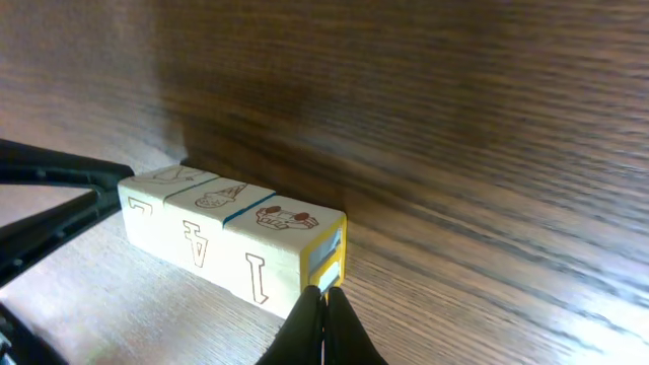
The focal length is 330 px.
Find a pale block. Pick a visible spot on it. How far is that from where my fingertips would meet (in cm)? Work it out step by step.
Where the fingertips would meet: pixel (320, 302), depth: about 9.5 cm
Pale block: pixel (285, 248), depth: about 9.7 cm
Forward = object depth - fingertip depth = 9.7 - 9.5 = 0.2 cm
Right of the fingertips: about -1.0 cm
Down from the fingertips: about -1.5 cm
Straight-line distance = sqrt(forward^2 + right^2 + down^2) = sqrt(0.2^2 + (-1.0)^2 + (-1.5)^2) = 1.8 cm
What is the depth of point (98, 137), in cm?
19.0
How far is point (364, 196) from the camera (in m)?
0.112
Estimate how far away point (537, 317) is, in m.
0.095
